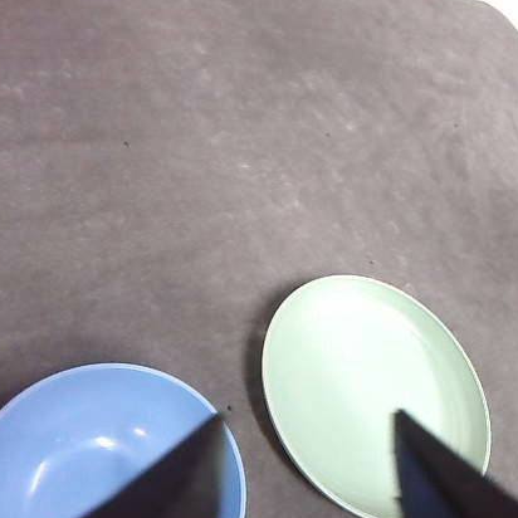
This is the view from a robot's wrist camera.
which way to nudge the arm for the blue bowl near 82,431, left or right left
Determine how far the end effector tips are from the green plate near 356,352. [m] 0.339
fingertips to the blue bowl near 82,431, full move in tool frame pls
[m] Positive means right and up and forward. (-0.131, -0.118, 0.173)
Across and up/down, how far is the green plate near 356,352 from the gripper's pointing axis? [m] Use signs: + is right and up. (0.035, -0.136)
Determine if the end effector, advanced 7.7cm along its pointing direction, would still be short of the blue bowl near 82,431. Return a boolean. true
